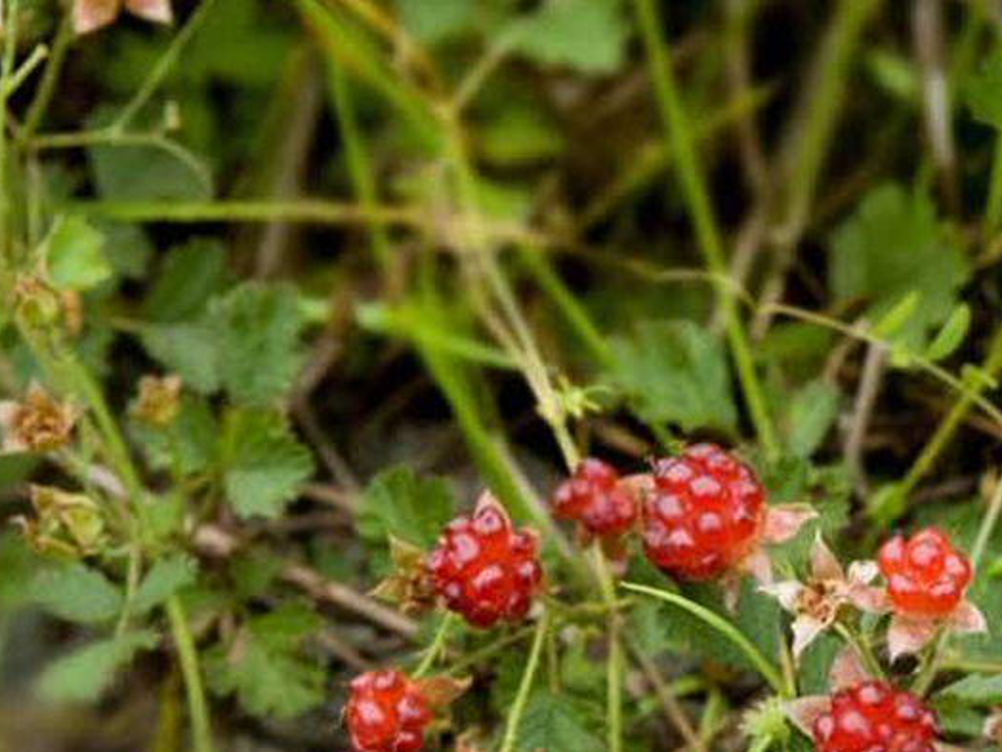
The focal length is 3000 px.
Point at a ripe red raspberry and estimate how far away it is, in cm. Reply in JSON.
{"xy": [701, 514], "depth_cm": 32.5}
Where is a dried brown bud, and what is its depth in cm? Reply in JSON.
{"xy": [62, 523], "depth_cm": 35.8}
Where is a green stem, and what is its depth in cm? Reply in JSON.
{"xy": [195, 712], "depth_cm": 37.2}
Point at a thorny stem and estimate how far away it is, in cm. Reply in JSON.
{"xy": [523, 689], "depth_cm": 34.1}
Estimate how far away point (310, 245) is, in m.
0.471
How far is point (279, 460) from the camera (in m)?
0.372
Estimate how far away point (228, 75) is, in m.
0.471
